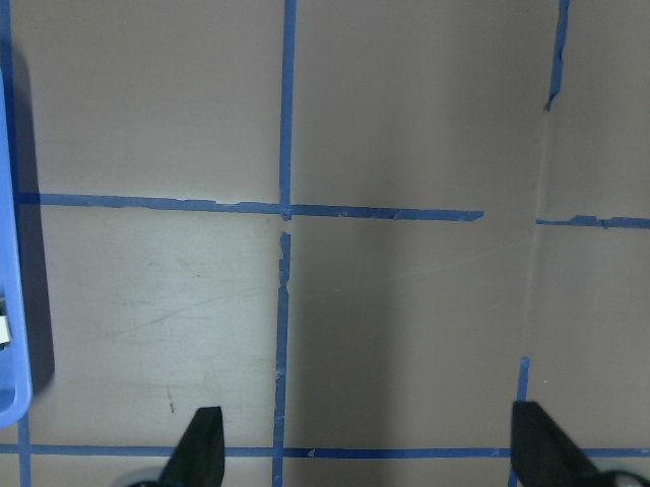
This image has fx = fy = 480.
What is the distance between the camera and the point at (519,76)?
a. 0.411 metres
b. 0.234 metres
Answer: a. 0.411 metres
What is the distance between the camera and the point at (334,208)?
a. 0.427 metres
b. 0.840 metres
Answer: a. 0.427 metres
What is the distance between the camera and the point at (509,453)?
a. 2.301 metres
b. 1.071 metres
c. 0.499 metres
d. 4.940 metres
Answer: c. 0.499 metres
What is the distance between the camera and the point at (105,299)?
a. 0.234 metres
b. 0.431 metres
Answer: b. 0.431 metres
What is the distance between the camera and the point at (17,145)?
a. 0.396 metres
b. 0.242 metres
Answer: a. 0.396 metres
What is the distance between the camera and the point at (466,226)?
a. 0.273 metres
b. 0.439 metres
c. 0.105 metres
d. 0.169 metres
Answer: b. 0.439 metres
